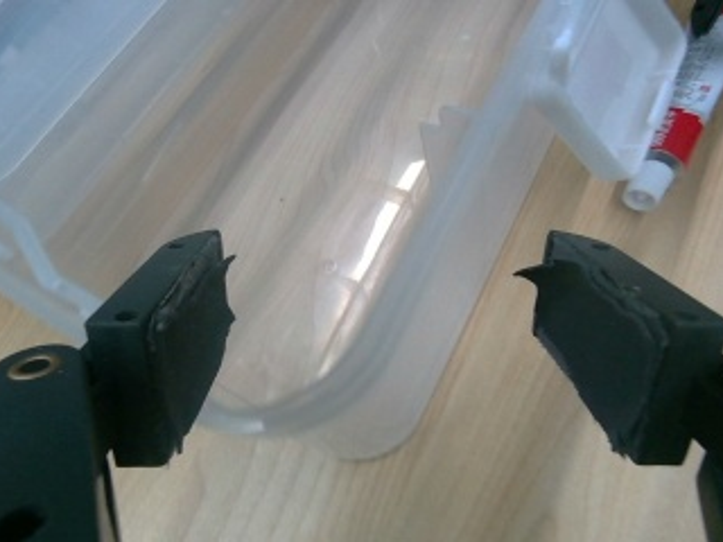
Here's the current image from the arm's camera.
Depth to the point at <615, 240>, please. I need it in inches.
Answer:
~8.2 in
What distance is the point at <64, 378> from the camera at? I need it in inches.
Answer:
~2.5 in
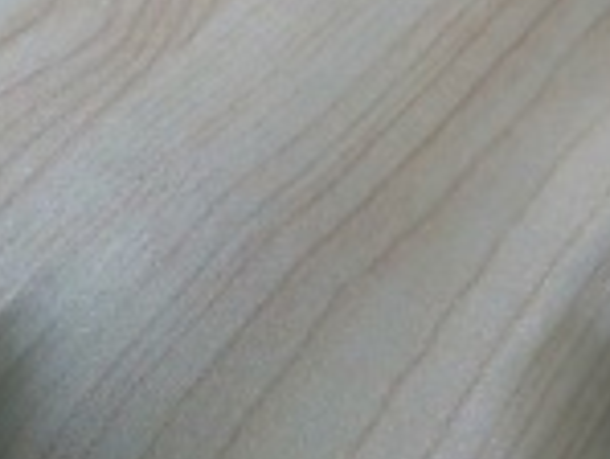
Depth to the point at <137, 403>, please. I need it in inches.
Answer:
~3.9 in
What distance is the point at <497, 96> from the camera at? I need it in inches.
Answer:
~4.8 in
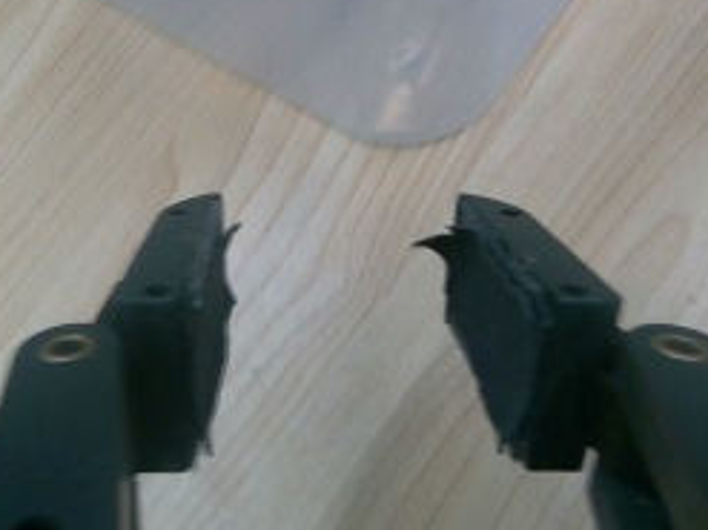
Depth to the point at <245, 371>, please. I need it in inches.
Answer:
~6.3 in
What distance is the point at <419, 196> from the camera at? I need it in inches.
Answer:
~6.6 in
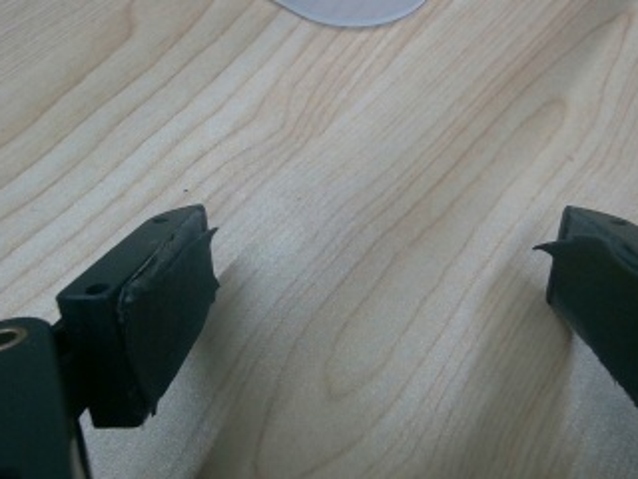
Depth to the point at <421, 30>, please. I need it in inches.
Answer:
~5.4 in
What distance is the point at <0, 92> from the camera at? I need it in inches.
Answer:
~5.2 in
